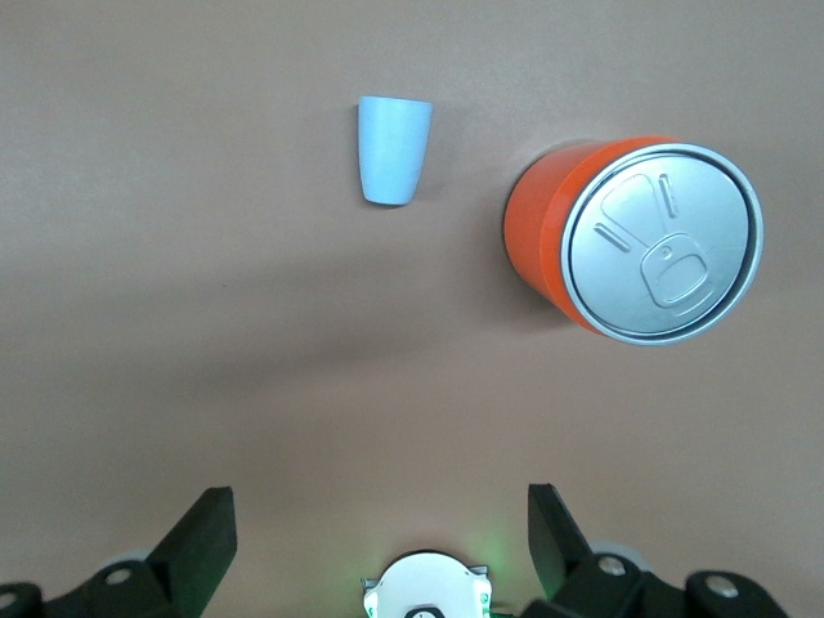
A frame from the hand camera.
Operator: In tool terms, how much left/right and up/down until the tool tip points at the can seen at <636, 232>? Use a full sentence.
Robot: For the TCP to aim directly at the can seen at <636, 232>, the required in-plane correction is 18.9 centimeters right and 9.5 centimeters up.
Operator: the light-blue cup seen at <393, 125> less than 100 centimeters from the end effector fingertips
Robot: Yes.
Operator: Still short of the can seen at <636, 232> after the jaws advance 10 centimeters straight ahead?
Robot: Yes.
